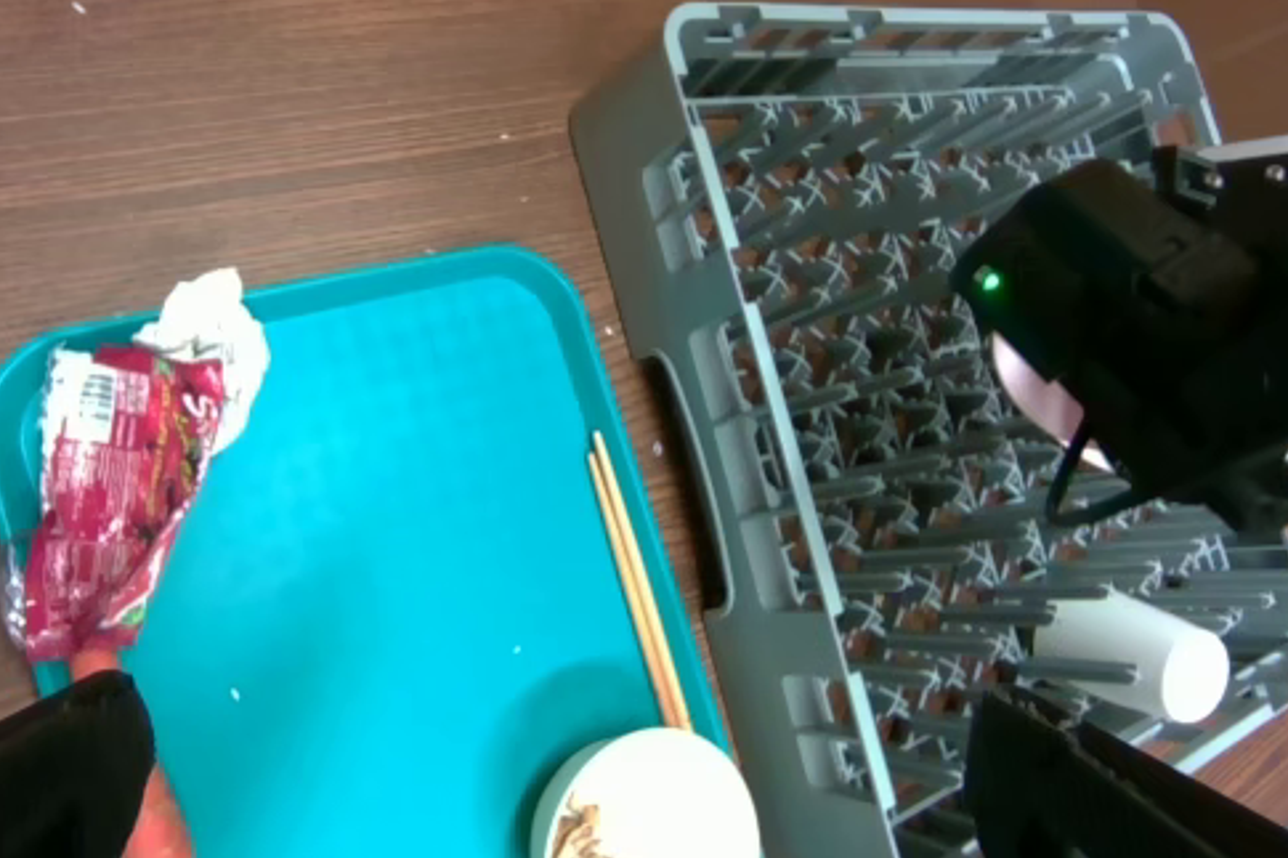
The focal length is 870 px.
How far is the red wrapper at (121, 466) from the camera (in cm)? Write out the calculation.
True size ≈ 12.7 cm
Opposite edges: (87, 646), (144, 351)
Apparent size = √((144 - 87)² + (646 - 351)²) = 300 px
Distance = focal length × true size / apparent size = 870 × 12.7 / 300 = 36.8 cm
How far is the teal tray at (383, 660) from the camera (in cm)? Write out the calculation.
True size ≈ 27.4 cm
Opposite edges: (126, 665), (651, 513)
Apparent size = √((651 - 126)² + (665 - 513)²) = 547 px
Distance = focal length × true size / apparent size = 870 × 27.4 / 547 = 43.6 cm
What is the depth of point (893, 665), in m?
0.532
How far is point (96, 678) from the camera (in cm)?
8.9
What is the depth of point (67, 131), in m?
0.416
